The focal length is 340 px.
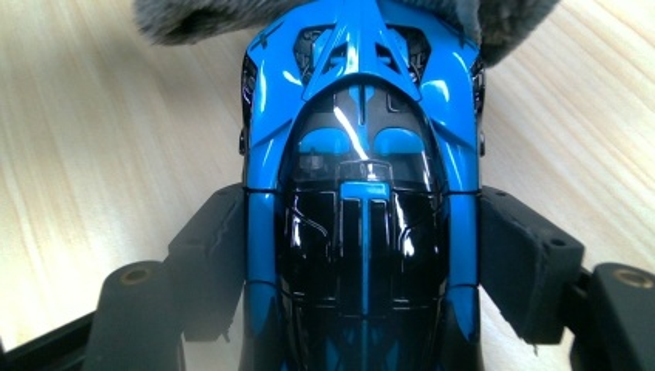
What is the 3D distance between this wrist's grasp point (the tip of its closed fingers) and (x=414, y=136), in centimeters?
4.1

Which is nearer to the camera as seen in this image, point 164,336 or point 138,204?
point 164,336

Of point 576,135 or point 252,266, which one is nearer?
point 252,266

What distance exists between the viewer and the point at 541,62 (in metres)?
0.16

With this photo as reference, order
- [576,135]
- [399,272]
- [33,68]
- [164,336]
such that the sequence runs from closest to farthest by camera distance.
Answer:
[164,336], [399,272], [576,135], [33,68]

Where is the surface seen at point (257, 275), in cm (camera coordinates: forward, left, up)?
(7.7, 1.6, -2.1)

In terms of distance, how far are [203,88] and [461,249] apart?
148mm

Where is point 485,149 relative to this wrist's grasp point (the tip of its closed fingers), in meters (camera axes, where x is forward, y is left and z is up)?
(0.032, -0.060, 0.022)

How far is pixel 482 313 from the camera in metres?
0.12

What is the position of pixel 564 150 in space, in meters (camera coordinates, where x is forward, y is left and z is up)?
(0.141, -0.100, 0.014)

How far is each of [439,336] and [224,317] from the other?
4.6cm

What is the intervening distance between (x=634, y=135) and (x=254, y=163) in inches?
6.24

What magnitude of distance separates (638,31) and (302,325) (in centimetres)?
19.9

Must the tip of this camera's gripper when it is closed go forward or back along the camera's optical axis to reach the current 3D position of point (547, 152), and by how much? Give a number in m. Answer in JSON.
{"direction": "forward", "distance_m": 0.029}

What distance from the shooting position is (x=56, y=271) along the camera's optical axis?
14.6cm

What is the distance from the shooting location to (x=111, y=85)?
179 mm

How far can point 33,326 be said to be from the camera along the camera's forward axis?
0.14 m

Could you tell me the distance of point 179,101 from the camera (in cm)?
17.0

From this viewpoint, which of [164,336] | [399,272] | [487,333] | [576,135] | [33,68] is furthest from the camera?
[33,68]

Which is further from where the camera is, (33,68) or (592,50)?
(33,68)

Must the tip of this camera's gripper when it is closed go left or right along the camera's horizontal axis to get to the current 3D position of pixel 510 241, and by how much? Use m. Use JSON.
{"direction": "right", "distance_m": 0.028}

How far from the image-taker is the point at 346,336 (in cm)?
6.9

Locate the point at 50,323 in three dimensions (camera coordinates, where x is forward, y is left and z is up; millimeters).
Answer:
(139, 115, -58)

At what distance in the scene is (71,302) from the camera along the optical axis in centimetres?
14.1

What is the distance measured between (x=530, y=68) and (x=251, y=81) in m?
0.14

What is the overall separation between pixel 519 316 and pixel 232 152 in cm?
13.0

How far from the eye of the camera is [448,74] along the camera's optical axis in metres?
0.08
